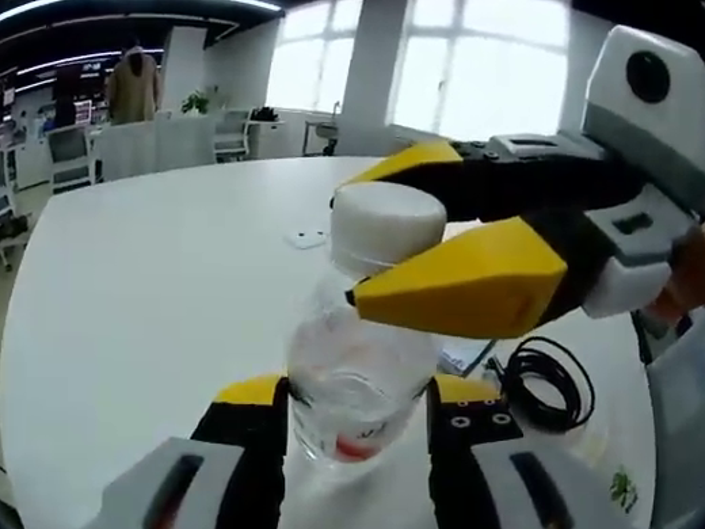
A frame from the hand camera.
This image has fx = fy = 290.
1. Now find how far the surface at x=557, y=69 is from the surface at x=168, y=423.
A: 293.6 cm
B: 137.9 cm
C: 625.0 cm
A: 293.6 cm
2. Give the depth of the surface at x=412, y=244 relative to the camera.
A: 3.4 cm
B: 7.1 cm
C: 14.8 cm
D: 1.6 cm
B: 7.1 cm
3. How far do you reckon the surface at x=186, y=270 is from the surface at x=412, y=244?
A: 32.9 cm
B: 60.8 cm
A: 32.9 cm
